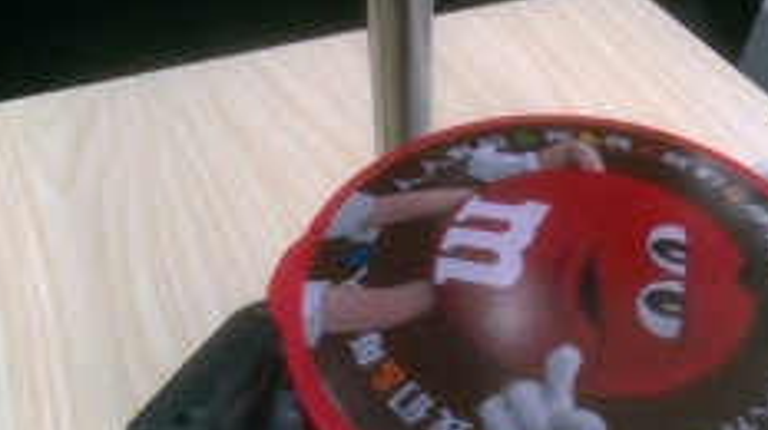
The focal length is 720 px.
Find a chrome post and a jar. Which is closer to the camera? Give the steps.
Chrome post: at (395, 11), depth ≈ 12.3 cm
Jar: at (574, 385), depth ≈ 7.3 cm
Comparison: 7.3 < 12.3
Closer: jar
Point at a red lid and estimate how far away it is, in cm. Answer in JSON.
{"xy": [580, 335], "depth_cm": 7.8}
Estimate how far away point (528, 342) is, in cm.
7.7
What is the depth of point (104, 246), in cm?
30.4
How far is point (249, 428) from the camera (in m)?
0.073
